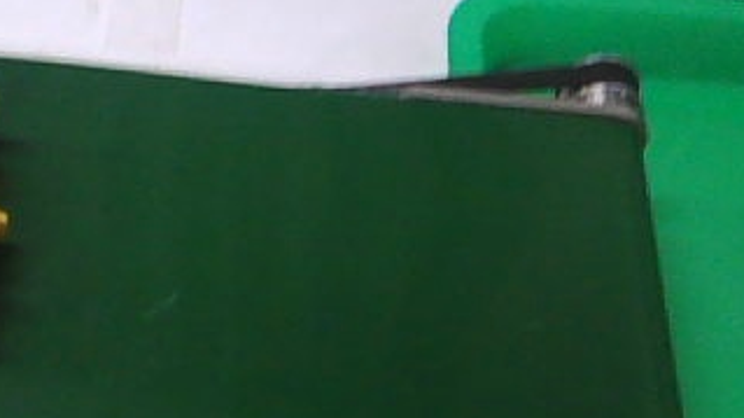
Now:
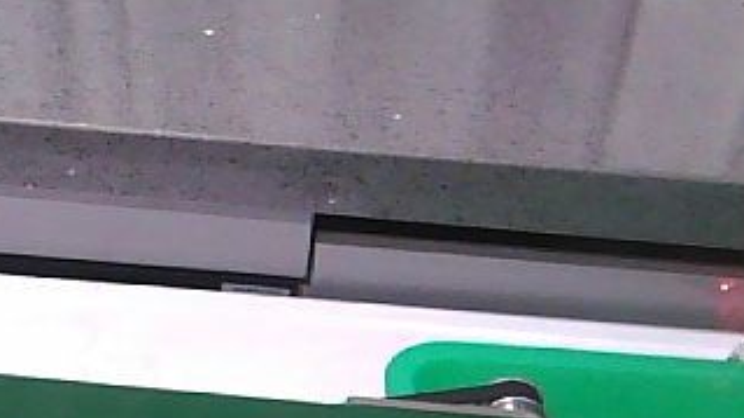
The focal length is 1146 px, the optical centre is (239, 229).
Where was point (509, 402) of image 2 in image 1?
[598, 92]
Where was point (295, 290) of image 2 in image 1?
out of view
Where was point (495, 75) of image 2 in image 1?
out of view
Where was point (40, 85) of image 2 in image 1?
out of view
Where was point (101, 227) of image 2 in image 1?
out of view
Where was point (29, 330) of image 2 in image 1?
out of view
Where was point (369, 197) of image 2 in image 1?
out of view
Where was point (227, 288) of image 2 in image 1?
out of view
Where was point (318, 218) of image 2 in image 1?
out of view
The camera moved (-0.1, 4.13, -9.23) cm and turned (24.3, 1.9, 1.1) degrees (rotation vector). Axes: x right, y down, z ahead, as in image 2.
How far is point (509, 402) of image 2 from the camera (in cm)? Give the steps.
Match in image 1: (598, 92)
Lens distortion: small
Without the rotation = (598, 92) rotated by (-24.3, -1.9, -1.1) degrees = (571, 582)
Shift in y = 582 - 402 = 180 px
Pixels from centre = 582 - 229 = 353 px
Depth = (focal length · move down - pixels from centre · move ahead) / shift = (1146 · 4.13 - 353 · (-9.23)) / 180 = (4732.98 - (-3258.19)) / 180 = 7991.17 / 180 = 44.4 cm
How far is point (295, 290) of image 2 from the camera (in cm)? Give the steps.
Match in image 1: out of view, so can't triangulate
Estimated depth ≈ 64.2 cm
